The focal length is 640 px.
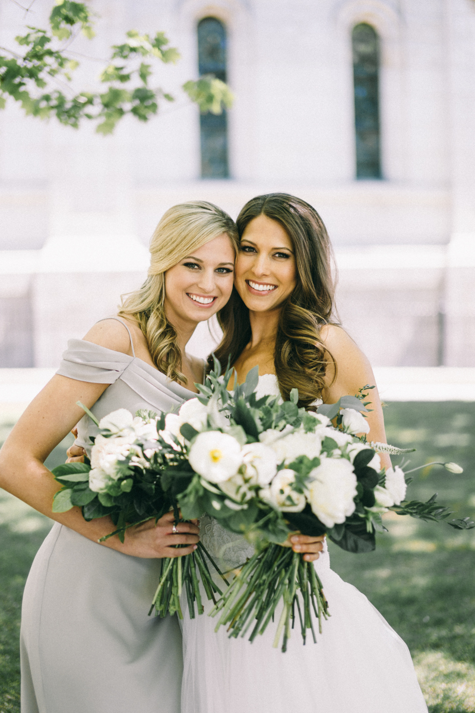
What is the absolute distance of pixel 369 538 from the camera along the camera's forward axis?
1807 mm

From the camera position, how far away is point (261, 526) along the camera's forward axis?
1725 mm

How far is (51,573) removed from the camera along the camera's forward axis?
244 centimetres

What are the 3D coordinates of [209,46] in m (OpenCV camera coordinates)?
(-0.56, -6.18, 12.66)

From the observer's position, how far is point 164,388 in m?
2.52

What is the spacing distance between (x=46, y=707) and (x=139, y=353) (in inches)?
54.2

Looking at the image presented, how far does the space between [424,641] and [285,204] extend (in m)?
3.44

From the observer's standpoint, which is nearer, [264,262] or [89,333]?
[89,333]

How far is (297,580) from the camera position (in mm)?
2021

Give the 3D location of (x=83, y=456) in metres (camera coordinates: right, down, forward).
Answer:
(-0.60, 0.39, 2.46)

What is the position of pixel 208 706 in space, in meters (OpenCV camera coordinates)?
(-0.11, 1.27, 2.30)

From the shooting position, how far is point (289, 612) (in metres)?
1.89

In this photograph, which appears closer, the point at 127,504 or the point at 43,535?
the point at 127,504

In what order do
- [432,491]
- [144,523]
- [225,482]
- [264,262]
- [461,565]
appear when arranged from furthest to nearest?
1. [432,491]
2. [461,565]
3. [264,262]
4. [144,523]
5. [225,482]

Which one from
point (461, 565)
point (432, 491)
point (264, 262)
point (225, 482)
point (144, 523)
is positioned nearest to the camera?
point (225, 482)

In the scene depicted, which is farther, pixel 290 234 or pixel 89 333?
pixel 290 234

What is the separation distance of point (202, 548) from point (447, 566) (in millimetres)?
4193

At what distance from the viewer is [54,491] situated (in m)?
2.30

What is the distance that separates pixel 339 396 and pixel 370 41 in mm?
12362

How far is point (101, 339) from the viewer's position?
249cm

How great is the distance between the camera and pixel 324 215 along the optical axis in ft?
40.5

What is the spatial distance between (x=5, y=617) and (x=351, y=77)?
11.7 metres

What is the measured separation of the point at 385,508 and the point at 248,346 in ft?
5.66
